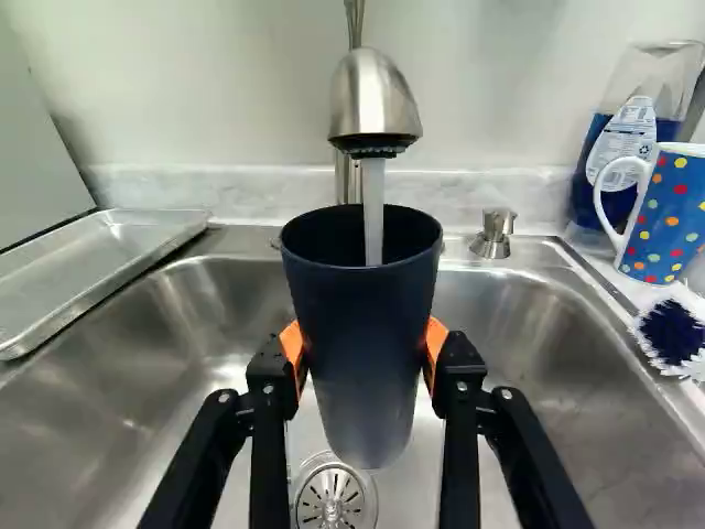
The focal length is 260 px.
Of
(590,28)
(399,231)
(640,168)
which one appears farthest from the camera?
(590,28)

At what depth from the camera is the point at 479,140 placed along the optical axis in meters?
0.398

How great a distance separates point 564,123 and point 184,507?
54.0cm

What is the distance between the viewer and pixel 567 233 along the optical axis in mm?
405

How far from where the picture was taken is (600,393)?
25.1 centimetres

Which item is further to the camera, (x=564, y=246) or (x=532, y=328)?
(x=564, y=246)

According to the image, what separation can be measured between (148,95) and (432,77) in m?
0.447

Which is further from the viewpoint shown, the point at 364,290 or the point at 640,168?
the point at 640,168

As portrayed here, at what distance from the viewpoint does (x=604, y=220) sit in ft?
1.057

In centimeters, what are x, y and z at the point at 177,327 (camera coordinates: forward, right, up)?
(38.7, -27.2, -7.6)

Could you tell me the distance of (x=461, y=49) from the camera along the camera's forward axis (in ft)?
1.119

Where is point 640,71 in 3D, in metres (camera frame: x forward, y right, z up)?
(0.300, 0.336, 0.248)

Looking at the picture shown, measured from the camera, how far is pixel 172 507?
0.080 meters

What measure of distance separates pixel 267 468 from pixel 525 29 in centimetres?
50.4

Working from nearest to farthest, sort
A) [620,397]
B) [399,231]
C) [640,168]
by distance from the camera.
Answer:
1. [399,231]
2. [620,397]
3. [640,168]

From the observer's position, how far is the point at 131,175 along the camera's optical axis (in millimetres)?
470

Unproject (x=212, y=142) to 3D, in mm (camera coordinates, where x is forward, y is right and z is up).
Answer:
(447, -257, 228)

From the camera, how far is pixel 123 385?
12.45 inches

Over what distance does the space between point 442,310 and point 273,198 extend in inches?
13.24

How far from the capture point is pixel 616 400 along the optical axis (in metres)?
0.233

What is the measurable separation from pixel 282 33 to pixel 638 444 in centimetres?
59.4

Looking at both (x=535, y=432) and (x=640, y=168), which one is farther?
(x=640, y=168)

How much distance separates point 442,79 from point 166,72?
415 mm
